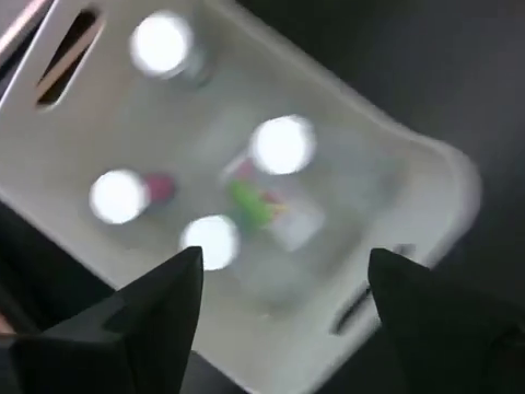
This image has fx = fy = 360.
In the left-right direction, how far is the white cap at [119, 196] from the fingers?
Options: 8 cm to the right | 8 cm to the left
8 cm to the left
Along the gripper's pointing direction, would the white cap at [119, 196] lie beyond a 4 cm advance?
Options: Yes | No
Yes
